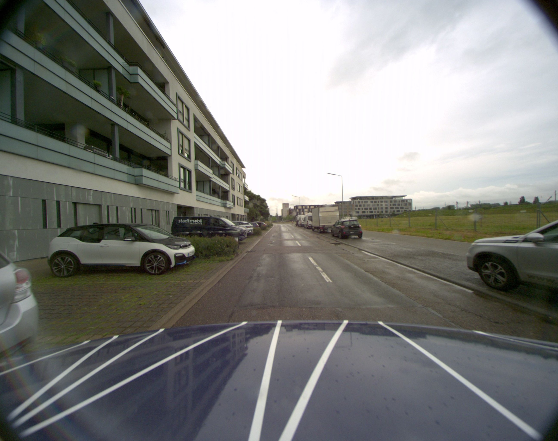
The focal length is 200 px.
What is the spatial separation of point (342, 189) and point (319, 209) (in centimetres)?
1263

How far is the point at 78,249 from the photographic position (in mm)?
5668

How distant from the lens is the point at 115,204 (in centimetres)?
1196

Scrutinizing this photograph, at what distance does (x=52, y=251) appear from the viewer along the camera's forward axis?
18.6 feet

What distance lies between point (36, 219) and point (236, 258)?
827 centimetres

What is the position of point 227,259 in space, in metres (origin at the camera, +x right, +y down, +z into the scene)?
(-2.23, 1.55, 8.26)

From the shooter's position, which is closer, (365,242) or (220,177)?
(365,242)

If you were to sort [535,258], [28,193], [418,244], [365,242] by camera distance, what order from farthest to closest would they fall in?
[365,242]
[418,244]
[28,193]
[535,258]

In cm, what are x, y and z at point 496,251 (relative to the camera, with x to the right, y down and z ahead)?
(447, 60, 405)

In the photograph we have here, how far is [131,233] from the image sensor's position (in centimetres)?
602

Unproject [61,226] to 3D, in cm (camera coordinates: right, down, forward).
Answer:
(-1000, 16, 895)

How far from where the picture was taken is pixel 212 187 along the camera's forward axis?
1359 inches

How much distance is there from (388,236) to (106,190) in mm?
18353

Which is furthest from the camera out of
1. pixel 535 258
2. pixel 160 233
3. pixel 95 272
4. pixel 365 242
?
pixel 365 242

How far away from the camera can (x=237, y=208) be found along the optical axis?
4545 centimetres

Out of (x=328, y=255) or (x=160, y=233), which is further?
(x=328, y=255)

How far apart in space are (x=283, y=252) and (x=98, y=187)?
427 inches

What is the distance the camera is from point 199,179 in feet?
93.2

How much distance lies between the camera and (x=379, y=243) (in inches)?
459

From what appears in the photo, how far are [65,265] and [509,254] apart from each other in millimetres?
10879

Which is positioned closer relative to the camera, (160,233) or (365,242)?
(160,233)

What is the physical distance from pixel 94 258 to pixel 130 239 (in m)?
1.05

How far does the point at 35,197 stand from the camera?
8.05 m
